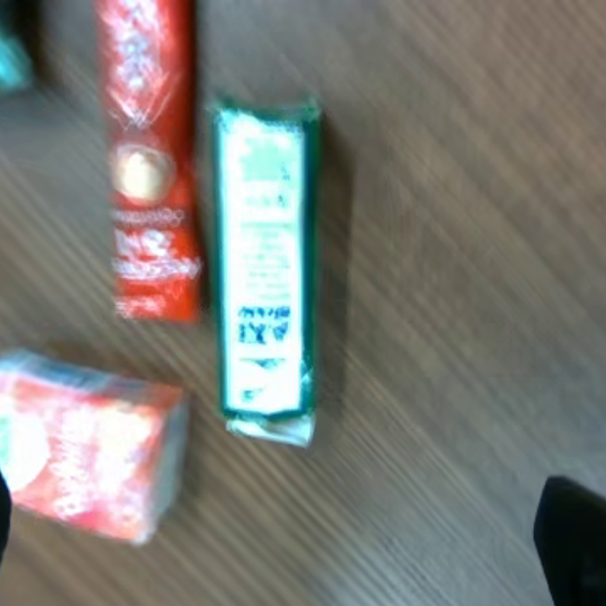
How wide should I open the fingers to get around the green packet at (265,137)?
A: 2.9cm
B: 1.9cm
A
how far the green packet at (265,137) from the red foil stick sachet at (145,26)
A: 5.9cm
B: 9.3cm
A
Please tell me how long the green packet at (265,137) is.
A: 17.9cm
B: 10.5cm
B
